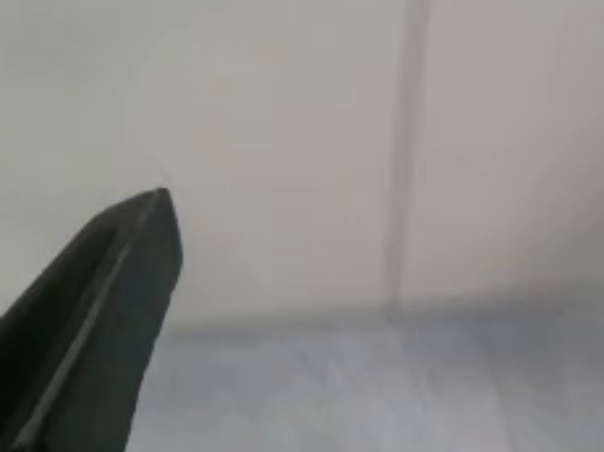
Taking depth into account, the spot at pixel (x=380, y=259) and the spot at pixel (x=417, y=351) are 19cm apart.
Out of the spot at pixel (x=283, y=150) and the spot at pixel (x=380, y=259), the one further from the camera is the spot at pixel (x=380, y=259).
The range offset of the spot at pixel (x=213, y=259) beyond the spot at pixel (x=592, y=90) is 13cm.
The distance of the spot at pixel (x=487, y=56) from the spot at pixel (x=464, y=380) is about 44cm.
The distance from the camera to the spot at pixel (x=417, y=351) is 96cm.
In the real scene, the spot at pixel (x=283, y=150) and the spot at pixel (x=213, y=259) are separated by 15cm, point to point.
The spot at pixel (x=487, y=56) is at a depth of 61cm.
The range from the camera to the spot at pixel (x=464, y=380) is 93cm.
